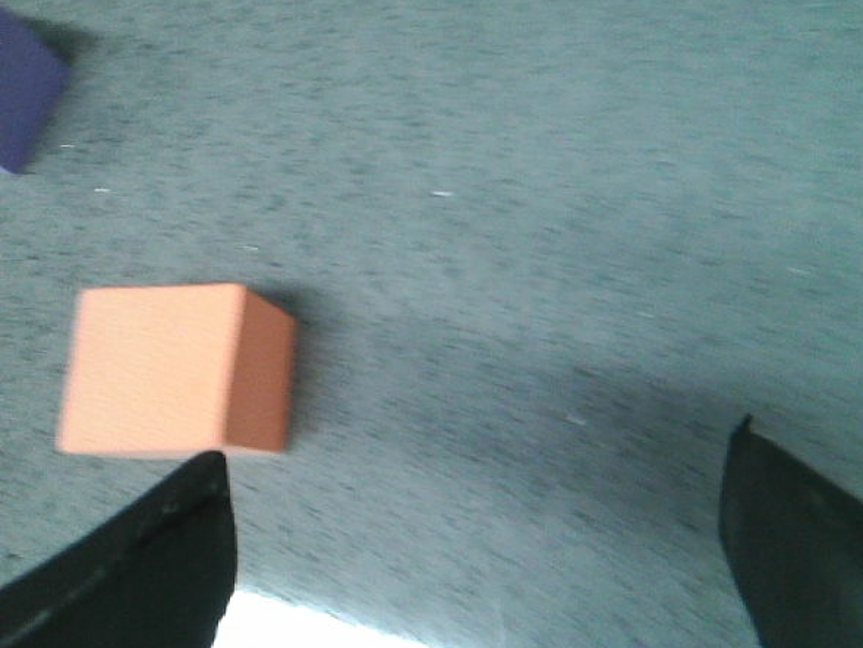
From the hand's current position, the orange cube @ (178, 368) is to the left.
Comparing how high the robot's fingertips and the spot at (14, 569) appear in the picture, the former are higher.
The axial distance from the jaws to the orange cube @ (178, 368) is 13.1 cm.
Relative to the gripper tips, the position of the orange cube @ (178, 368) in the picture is higher.
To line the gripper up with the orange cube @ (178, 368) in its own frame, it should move 10.5 cm to the left and 4.2 cm down.
